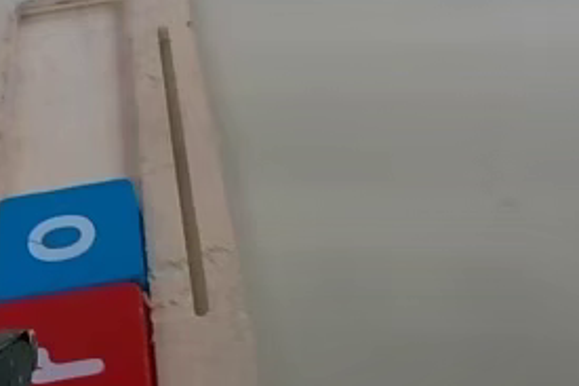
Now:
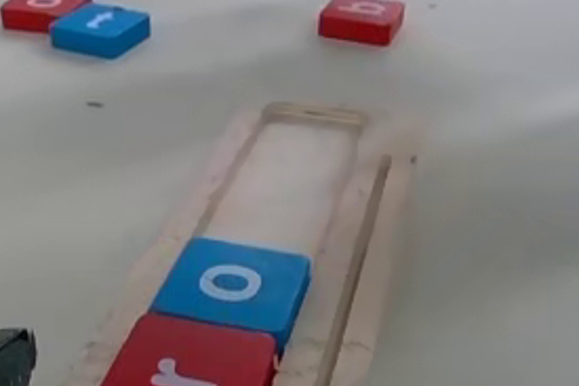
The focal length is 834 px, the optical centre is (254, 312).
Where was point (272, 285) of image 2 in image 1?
moved
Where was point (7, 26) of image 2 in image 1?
out of view
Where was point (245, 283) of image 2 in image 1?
moved
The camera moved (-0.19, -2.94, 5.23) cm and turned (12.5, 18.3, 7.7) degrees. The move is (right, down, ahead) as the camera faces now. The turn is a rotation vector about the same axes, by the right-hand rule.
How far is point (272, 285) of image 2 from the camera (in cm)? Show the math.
In image 1: it moved, so can't triangulate
Estimated depth ≈ 20.5 cm
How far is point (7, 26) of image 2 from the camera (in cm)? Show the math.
In image 1: out of view, so can't triangulate
Estimated depth ≈ 36.7 cm
